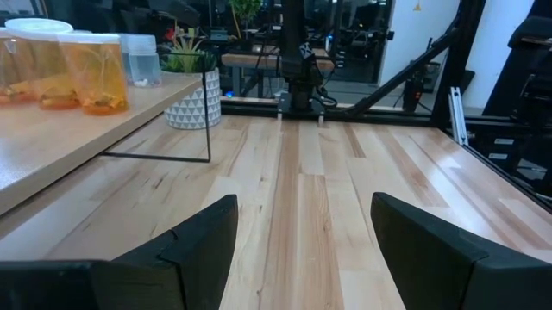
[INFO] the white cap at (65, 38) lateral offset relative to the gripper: 18.3cm left
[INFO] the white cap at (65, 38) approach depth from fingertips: 14.6cm
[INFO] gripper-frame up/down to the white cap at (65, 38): 7.1cm up
